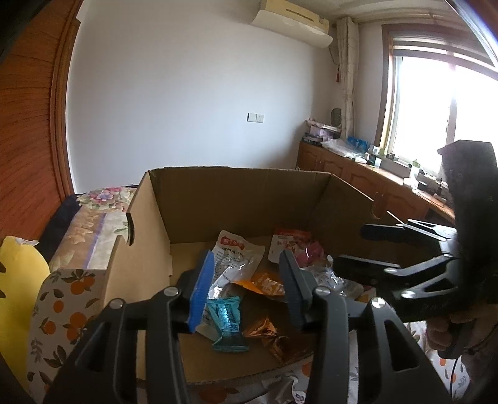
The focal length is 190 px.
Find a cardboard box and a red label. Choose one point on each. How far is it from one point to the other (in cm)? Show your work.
Cardboard box: pixel (179, 212), depth ≈ 26.5 cm
Red label: pixel (227, 241), depth ≈ 28.9 cm
Gap in the image plane ≈ 8.2 cm
Depth gap = 28.9 − 26.5 = 2.4 cm
Total distance = √(gap in the image plane² + depth gap²) = √(8.2² + 2.4²) = 8.5 cm
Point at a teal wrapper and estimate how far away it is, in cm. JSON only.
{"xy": [223, 310], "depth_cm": 17.2}
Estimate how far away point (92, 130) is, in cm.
123.8
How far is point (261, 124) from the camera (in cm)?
181.8
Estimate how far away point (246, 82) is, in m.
1.552
